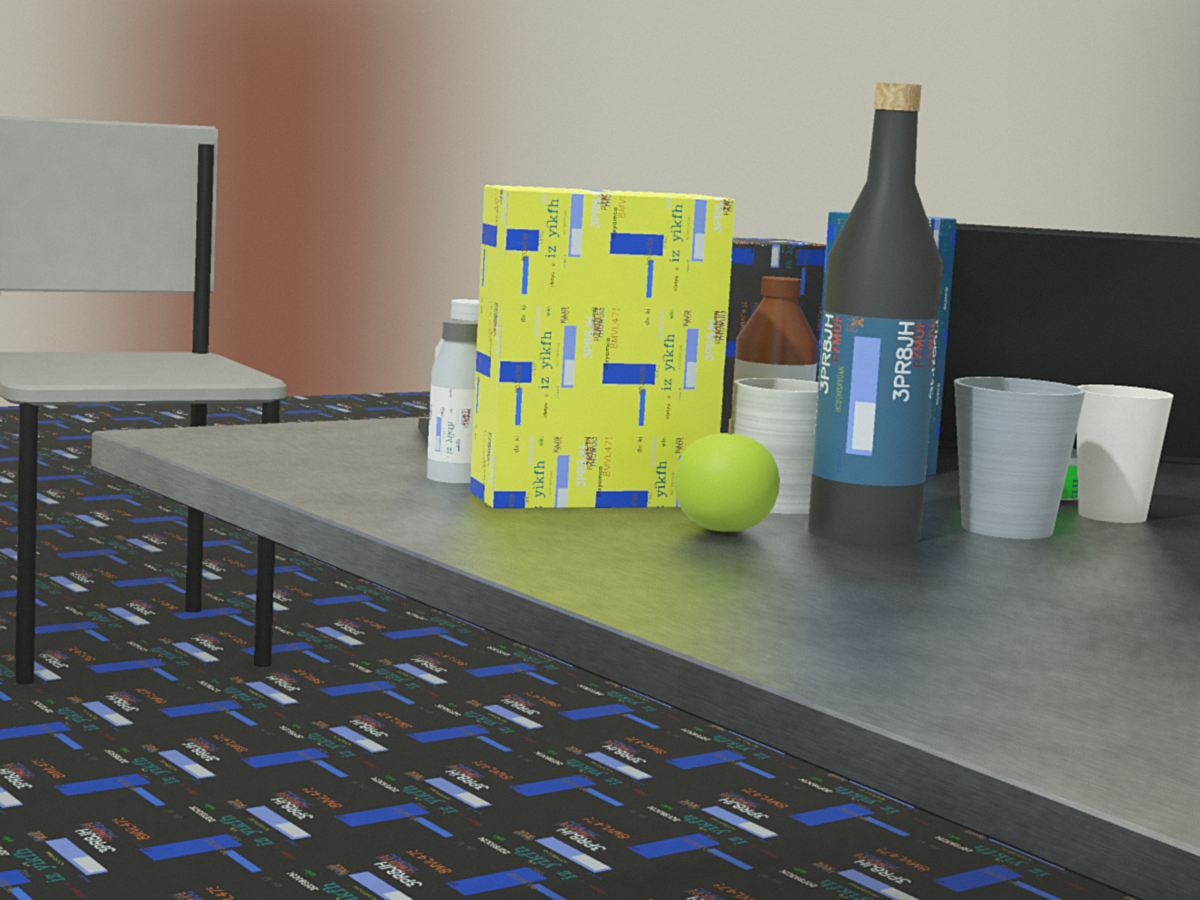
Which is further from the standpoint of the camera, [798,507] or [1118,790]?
[798,507]

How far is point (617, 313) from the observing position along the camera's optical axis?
4.766ft

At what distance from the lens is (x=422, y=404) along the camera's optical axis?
6522 mm

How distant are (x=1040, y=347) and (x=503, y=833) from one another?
1.180 m

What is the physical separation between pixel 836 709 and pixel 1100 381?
87.4 centimetres

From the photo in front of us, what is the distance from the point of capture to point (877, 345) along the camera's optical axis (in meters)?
1.375

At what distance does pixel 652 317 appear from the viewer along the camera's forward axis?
1461mm

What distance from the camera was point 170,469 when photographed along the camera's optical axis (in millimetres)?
1565

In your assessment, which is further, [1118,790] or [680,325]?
[680,325]

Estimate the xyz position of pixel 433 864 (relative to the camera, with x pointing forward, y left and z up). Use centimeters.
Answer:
(255.6, 20.1, -50.1)

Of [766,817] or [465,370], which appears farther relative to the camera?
[766,817]

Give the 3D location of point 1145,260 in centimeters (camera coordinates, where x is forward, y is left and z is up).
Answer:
(170.8, -44.1, 15.3)

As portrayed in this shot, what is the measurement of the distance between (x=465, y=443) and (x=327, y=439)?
0.209 meters

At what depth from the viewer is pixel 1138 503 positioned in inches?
60.27

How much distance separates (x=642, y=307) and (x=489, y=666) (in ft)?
6.849

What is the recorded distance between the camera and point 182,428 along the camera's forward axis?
5.637 feet

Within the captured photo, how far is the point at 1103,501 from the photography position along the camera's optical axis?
5.024 feet
